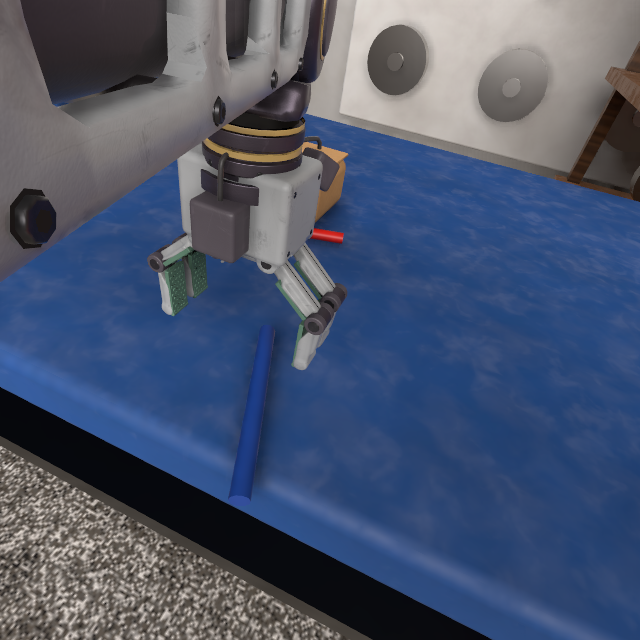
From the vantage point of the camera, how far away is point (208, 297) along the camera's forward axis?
1.529 feet

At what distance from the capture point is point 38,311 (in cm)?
41.2

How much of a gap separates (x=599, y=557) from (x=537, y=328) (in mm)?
272

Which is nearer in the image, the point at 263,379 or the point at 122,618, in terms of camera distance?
the point at 263,379

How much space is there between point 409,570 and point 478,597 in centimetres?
4.7

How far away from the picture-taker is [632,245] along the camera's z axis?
0.746 metres

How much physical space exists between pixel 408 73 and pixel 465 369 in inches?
121.32

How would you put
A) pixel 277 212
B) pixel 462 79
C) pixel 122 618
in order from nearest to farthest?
pixel 277 212 < pixel 122 618 < pixel 462 79

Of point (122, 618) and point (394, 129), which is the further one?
point (394, 129)

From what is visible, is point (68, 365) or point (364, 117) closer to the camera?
point (68, 365)

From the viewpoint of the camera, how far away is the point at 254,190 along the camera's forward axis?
9.77 inches

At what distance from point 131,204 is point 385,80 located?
2941 millimetres

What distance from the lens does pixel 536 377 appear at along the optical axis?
0.440 meters

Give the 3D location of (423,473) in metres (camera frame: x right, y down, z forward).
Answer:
(0.084, 0.124, 0.334)

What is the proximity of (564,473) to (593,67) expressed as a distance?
3.189m

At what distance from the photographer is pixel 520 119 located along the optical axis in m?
2.881

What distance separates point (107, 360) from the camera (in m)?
0.377

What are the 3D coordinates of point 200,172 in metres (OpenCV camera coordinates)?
(-0.075, -0.092, 0.258)

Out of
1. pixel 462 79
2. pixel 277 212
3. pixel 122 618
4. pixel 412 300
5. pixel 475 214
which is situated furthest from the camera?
pixel 462 79

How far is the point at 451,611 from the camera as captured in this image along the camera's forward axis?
0.993 feet

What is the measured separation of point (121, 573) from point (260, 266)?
1.037 metres

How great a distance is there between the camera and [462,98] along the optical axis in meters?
2.945

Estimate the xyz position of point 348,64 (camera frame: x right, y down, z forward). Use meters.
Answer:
(0.215, -1.924, 3.107)
